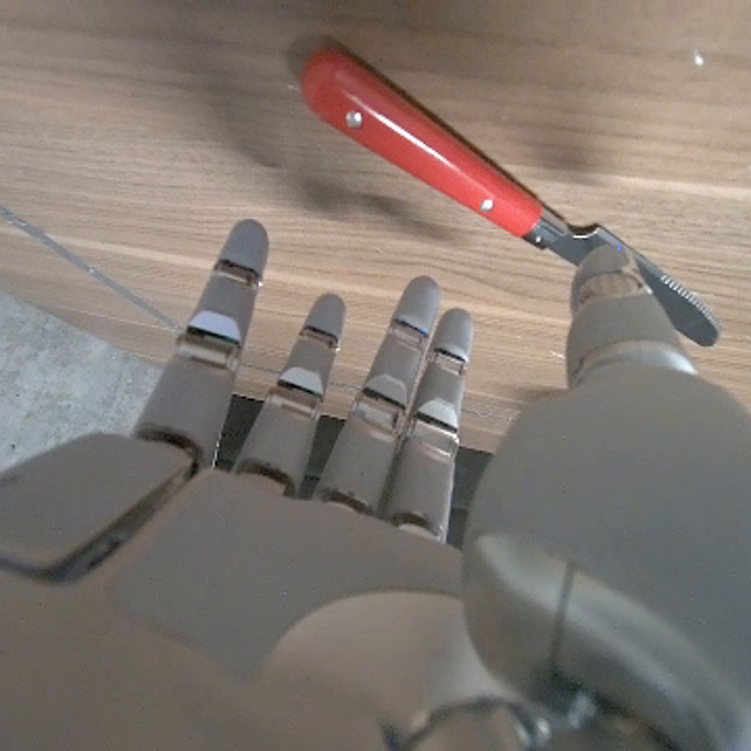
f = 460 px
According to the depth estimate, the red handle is 13.1 cm from the camera.
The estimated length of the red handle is 8.6 cm.
